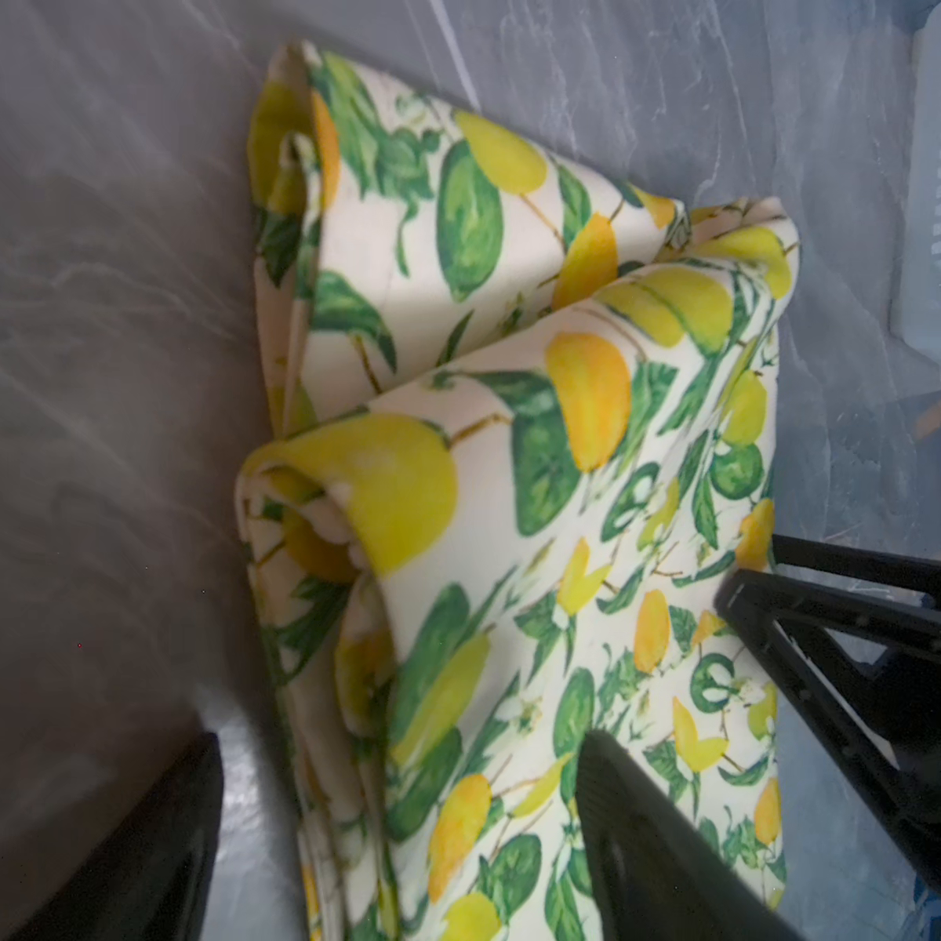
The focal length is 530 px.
In the plane normal to the approach direction, the tool must move to align with the skirt near (525,488) by 2cm to the right and 5cm up.
From the end effector fingertips to the cloth near (532,710) it is 4cm.
